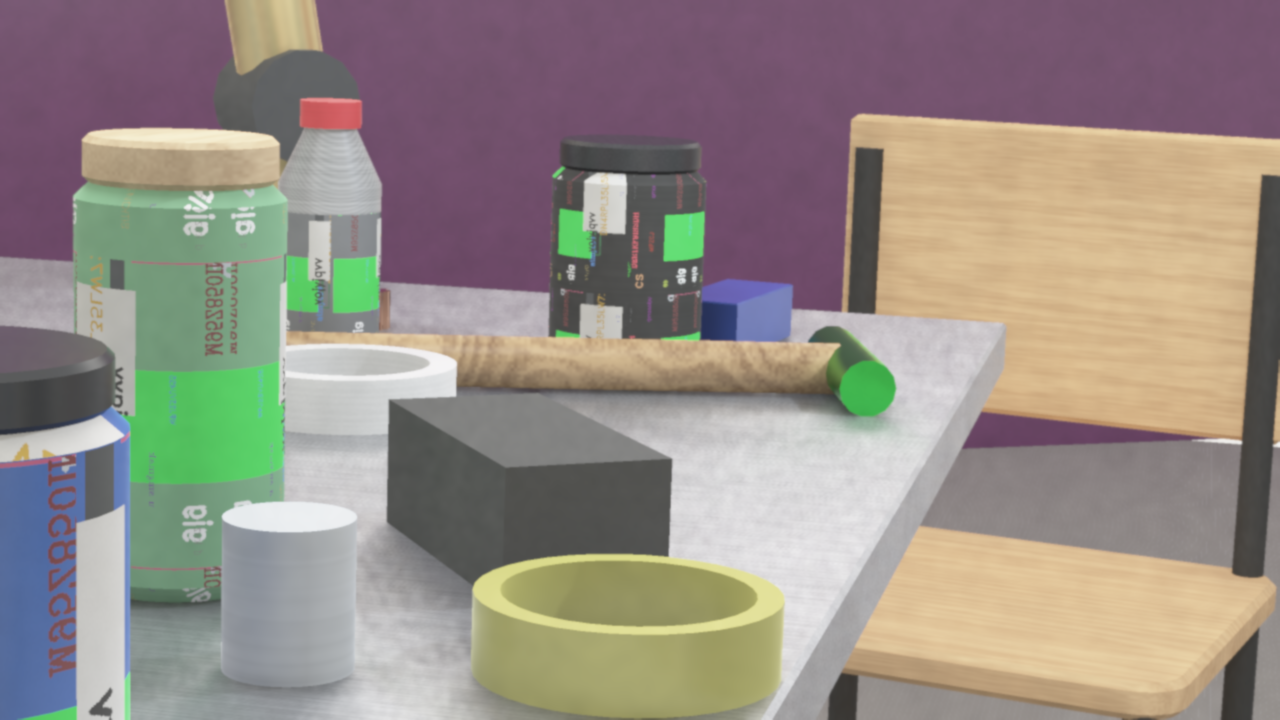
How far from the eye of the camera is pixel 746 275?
4.90 m

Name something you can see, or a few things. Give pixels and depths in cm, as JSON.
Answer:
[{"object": "bottle", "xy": [332, 223], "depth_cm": 119.3}]

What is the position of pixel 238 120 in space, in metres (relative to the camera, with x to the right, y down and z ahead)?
(-0.230, -0.137, 1.403)

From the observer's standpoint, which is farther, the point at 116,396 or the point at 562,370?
the point at 562,370

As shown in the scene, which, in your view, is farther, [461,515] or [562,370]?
[562,370]

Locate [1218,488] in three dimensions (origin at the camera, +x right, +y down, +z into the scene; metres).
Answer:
(1.140, 0.253, 4.818)

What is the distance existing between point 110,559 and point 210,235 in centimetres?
18.2

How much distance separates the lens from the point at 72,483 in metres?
0.58

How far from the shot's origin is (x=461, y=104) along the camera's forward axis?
4.64 meters

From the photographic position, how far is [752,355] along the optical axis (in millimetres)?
1185

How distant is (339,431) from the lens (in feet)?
3.48

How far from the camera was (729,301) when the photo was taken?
130.2 cm

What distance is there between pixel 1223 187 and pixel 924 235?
28.2 centimetres

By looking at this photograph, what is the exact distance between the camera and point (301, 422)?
41.79 inches

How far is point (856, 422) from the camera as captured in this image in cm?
113.2

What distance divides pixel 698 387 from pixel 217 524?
0.44 metres

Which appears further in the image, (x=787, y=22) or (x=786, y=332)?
(x=787, y=22)

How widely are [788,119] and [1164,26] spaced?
869 mm
